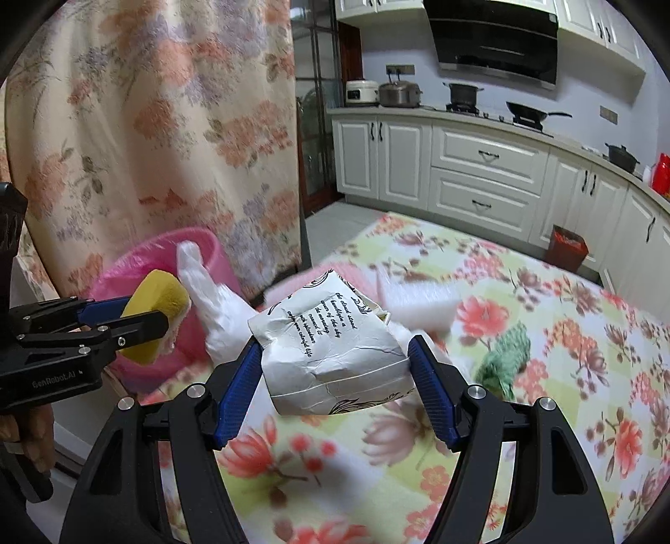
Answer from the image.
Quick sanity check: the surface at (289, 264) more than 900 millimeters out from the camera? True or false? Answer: False
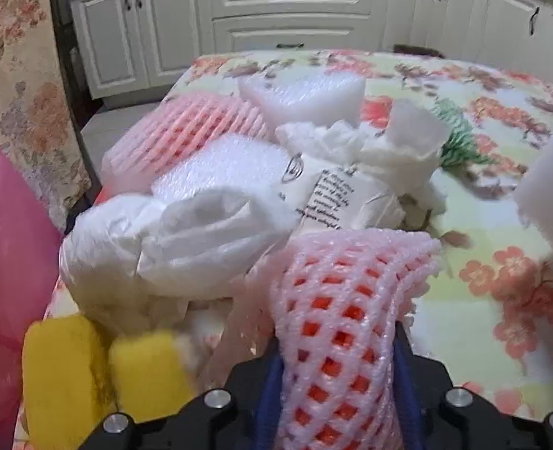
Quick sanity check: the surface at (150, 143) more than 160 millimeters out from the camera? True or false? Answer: True
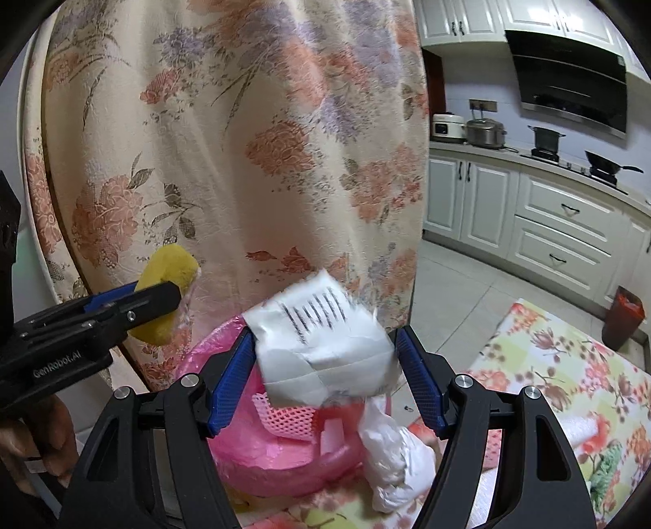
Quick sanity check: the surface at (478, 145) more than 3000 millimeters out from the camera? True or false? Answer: False
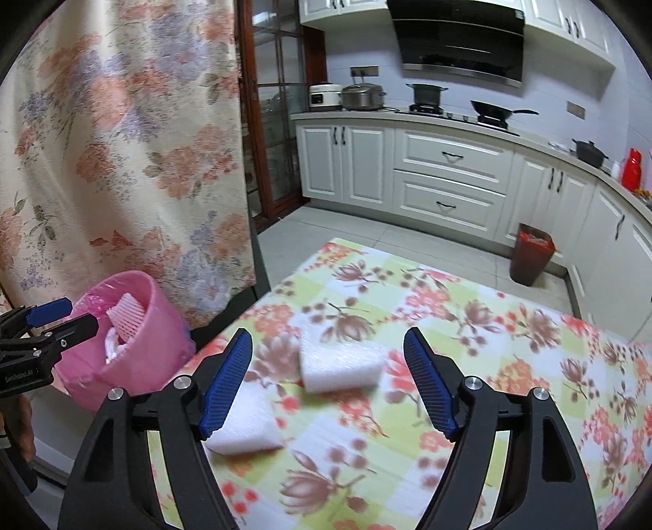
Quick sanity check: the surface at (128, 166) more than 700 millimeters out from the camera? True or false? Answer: False
